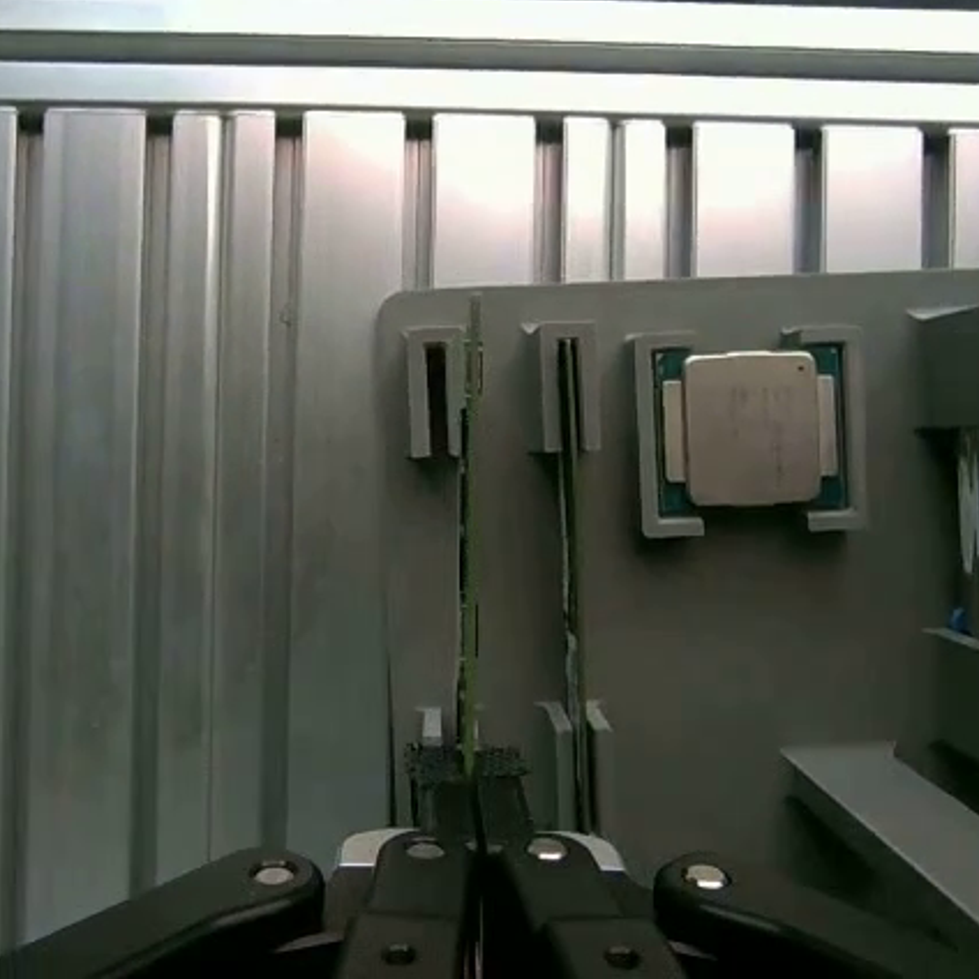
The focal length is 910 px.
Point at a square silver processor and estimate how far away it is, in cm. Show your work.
Pixel: (753, 446)
Edge pixels: (750, 351), (756, 504)
Span in the image = sqrt((756 - 750)**2 + (504 - 351)**2) = 153 px
Real span ~ 4.3 cm
Depth = focal length * real span / span in the image = 910 * 4.3 / 153 = 25.6 cm
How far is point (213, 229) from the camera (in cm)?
27.7
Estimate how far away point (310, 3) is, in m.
0.279
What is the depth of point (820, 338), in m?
0.259
